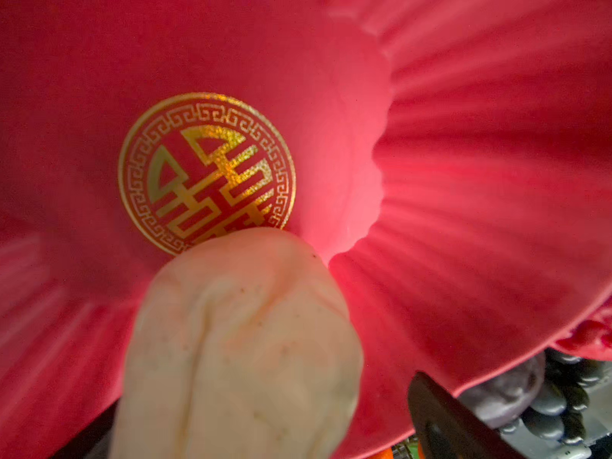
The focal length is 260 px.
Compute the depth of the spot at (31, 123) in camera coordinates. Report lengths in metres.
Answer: About 0.065 metres.
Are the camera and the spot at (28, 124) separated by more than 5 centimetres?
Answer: Yes.
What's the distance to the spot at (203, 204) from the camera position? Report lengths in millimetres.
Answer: About 91 millimetres.
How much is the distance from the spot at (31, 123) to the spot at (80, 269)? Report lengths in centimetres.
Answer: About 4.8 centimetres.
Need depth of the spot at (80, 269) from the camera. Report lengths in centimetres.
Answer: About 8.9 centimetres.
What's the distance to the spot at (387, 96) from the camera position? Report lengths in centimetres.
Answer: About 9.0 centimetres.
